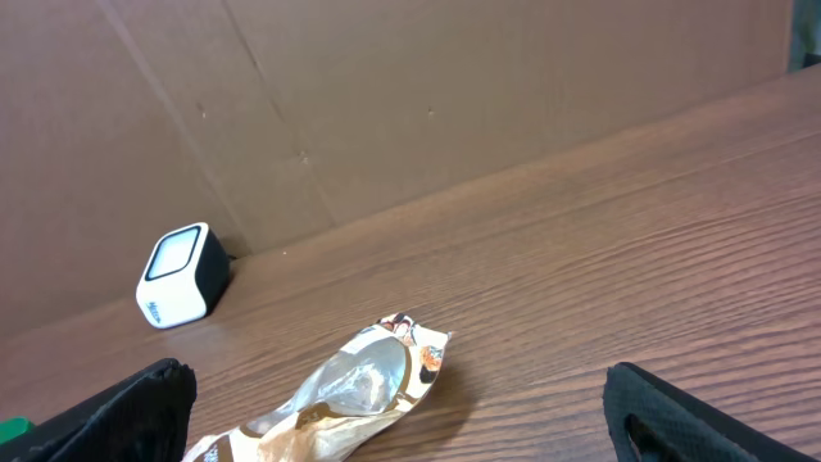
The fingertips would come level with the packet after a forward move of 13 cm.
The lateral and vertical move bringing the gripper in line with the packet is 2 cm to the left and 13 cm down.
